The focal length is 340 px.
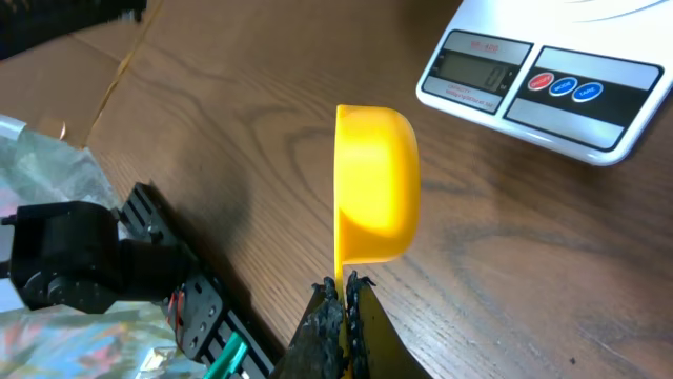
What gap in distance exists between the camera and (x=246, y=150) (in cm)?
41.9

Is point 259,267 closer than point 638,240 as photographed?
No

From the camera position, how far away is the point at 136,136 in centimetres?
61.5

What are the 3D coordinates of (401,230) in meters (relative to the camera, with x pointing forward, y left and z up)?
(0.112, -0.022, -0.014)

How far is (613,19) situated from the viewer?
21.1 cm

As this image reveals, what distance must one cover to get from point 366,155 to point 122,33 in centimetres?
83.7

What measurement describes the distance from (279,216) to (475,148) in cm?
20.0

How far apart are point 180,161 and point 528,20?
0.454 metres

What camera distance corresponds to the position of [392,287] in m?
0.266

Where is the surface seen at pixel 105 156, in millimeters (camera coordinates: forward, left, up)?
(668, 448, 62)

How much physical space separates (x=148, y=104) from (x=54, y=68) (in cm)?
24.6

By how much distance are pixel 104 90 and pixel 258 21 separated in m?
0.473

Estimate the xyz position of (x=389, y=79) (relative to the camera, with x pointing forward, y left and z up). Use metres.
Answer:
(0.326, -0.054, 0.103)

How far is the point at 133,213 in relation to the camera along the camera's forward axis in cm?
48.8

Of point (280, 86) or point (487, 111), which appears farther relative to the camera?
point (280, 86)

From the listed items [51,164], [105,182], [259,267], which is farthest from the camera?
[51,164]

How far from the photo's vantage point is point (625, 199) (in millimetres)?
201

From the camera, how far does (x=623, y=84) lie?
7.92 inches

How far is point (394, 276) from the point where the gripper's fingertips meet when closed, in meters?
0.183

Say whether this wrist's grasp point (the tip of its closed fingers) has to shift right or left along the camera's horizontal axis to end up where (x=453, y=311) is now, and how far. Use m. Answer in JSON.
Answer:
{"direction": "right", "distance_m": 0.084}

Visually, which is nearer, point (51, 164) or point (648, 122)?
point (648, 122)

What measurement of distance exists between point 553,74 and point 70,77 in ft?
2.802

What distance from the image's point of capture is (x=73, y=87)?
71.1 centimetres

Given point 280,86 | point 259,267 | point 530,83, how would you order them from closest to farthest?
point 530,83 < point 259,267 < point 280,86

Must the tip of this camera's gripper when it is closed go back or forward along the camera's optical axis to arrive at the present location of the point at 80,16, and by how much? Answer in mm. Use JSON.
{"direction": "forward", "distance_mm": 29}

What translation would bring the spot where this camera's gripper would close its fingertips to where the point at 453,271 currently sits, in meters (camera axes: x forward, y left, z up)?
(0.149, -0.087, -0.025)

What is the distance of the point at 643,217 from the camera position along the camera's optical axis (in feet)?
0.637
